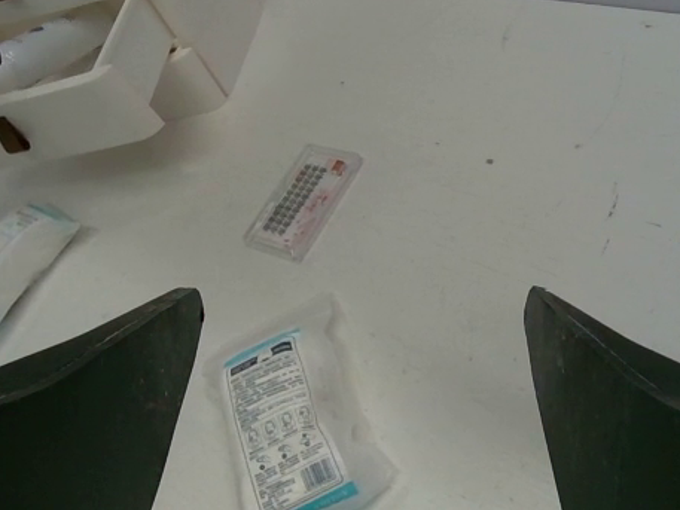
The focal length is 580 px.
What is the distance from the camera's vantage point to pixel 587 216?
430 mm

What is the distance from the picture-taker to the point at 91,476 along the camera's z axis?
0.101m

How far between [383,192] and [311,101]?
0.167 meters

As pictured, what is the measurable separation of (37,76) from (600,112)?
53.3 centimetres

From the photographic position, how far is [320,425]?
1.239ft

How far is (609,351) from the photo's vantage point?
98mm

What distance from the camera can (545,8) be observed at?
22.60 inches

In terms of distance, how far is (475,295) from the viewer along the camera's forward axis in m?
0.430

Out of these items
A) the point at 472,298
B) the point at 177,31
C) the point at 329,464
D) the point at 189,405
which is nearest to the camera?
the point at 329,464

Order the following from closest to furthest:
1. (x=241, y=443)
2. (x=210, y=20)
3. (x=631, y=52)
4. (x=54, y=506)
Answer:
(x=54, y=506) → (x=241, y=443) → (x=631, y=52) → (x=210, y=20)

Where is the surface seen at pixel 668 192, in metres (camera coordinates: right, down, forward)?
(0.247, -0.047, 0.416)

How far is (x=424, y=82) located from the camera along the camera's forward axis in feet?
1.896

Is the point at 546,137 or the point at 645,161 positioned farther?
the point at 546,137

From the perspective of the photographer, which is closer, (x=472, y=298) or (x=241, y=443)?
(x=241, y=443)

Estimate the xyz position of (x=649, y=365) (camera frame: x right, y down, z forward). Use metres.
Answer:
(0.051, 0.018, 0.092)

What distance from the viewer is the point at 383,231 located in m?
0.493

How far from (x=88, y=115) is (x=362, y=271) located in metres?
0.292

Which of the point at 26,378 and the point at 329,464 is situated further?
the point at 329,464

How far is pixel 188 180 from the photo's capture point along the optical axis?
0.624 meters

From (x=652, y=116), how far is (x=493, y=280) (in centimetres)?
19.7

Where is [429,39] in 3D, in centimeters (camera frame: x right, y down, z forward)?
(9.6, -23.2, 61.2)

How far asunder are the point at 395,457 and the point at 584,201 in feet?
0.781

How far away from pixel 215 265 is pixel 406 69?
0.914 ft
